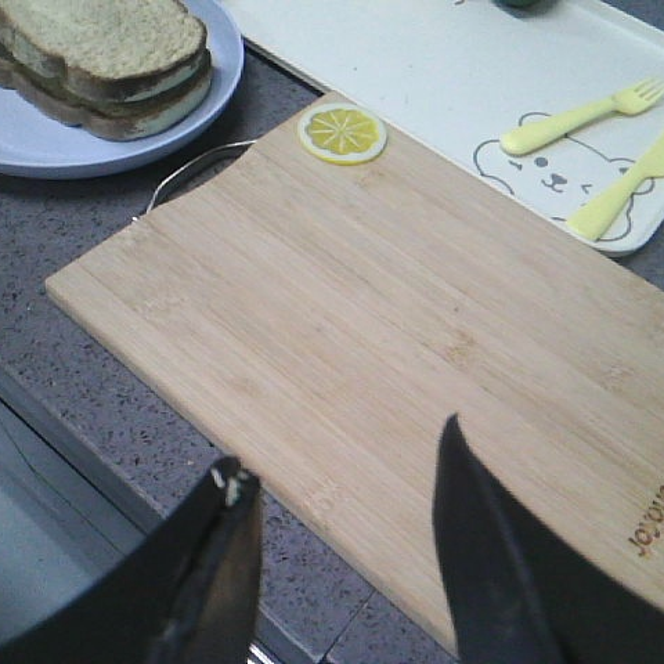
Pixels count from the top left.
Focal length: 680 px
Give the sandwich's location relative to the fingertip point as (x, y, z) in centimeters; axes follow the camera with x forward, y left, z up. 29.2, 13.1, 17.9
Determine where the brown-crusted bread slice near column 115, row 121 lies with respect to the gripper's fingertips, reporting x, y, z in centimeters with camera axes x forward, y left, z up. 31.9, 14.0, 15.6
